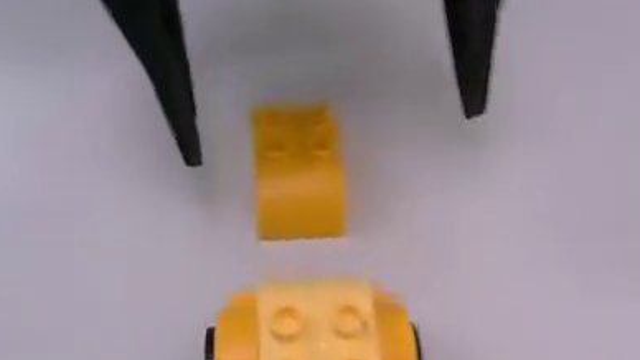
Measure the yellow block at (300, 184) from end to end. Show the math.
True size ≈ 4.9 cm
Edge pixels: (297, 108), (303, 237)
Size in the image = √((303 - 297)² + (237 - 108)²) = 129 px
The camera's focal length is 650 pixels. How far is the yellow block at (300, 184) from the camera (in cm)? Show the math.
Depth = focal length × true size / size in the image = 650 × 4.9 / 129 = 24.7 cm
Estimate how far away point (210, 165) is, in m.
0.257
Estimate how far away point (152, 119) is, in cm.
27.1
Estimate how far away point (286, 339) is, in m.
0.166
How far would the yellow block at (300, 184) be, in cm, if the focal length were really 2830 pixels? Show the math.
Depth = focal length × true size / size in the image = 2830 × 4.9 / 129 = 107.5 cm
